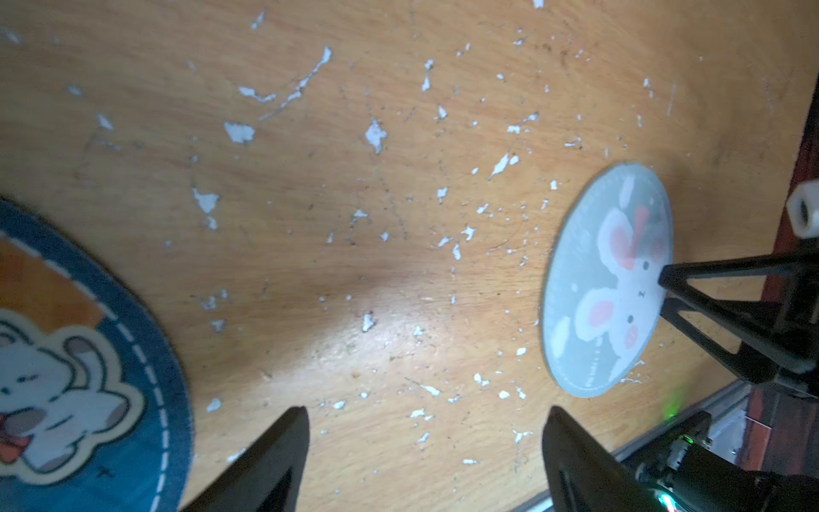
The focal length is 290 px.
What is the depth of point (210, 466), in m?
0.113
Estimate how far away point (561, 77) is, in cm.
16.9
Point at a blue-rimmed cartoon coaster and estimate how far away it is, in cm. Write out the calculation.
Position in the image: (604, 297)
Opposite edges: (576, 395), (638, 164)
Size in the image = sqrt((638 - 576)^2 + (395 - 164)^2) = 239 px
True size ≈ 17.6 cm
Depth = focal length * true size / size in the image = 290 * 17.6 / 239 = 21.4 cm
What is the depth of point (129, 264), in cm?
9.2
